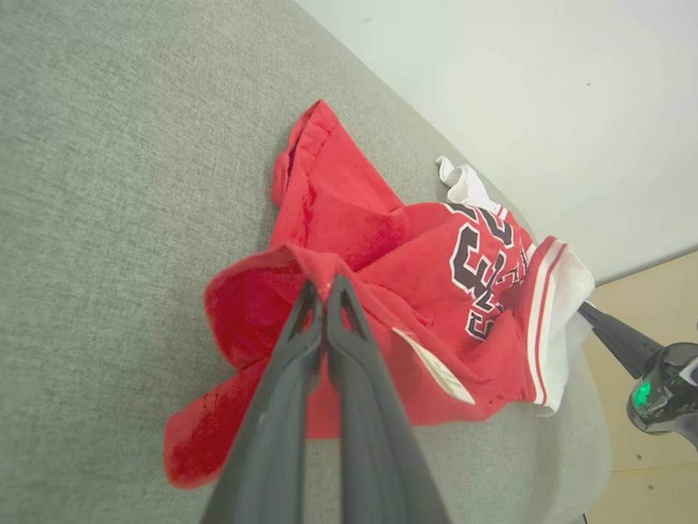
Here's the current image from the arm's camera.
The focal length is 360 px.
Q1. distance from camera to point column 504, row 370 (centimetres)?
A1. 27.2

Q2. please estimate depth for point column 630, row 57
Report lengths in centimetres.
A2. 63.0

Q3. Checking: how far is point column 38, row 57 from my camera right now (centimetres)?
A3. 12.4

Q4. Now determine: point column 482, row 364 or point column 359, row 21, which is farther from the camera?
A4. point column 359, row 21

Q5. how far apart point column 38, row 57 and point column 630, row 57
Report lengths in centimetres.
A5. 83.7

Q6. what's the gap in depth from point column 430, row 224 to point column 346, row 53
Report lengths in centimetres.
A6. 13.3

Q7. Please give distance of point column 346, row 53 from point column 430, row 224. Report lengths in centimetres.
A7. 23.8

